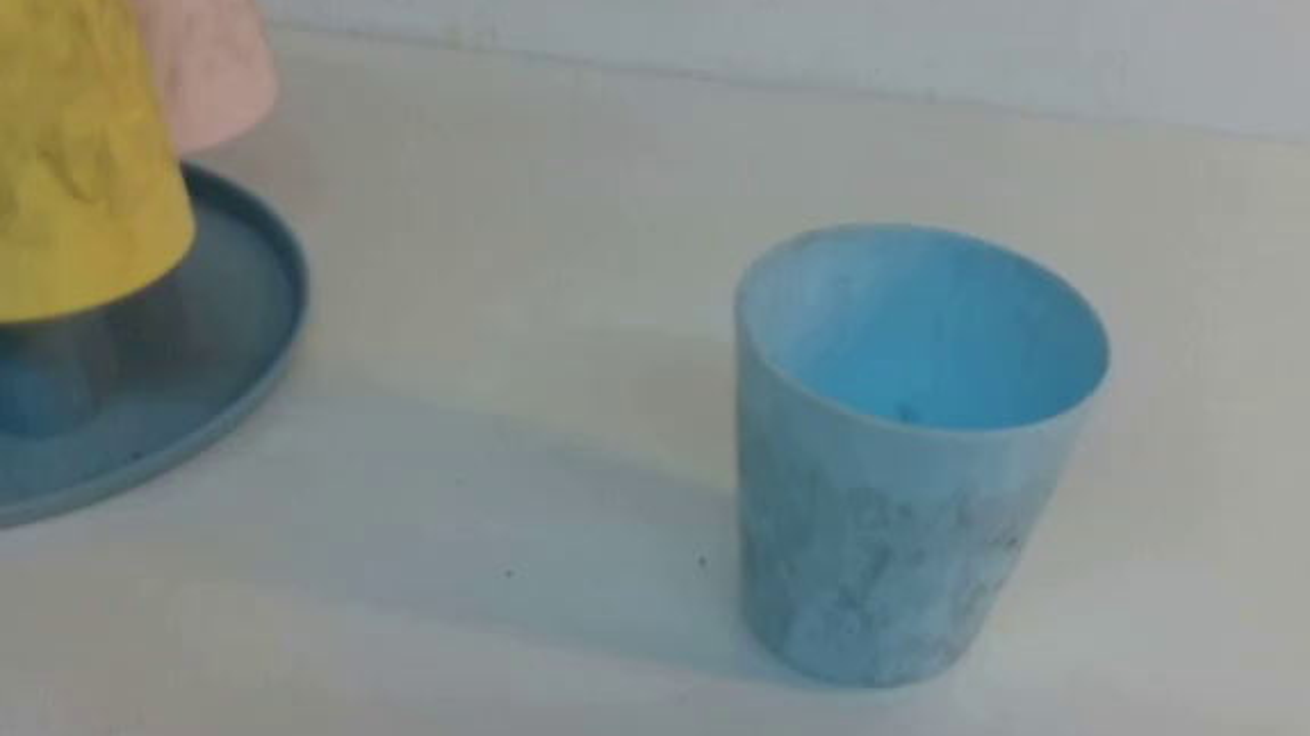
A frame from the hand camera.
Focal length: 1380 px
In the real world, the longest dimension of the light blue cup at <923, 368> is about 11 cm.
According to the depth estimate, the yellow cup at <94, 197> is 30 cm from the camera.
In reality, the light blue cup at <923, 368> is 7 cm wide.
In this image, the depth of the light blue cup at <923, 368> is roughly 34 cm.
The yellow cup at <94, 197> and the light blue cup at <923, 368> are 19 cm apart.
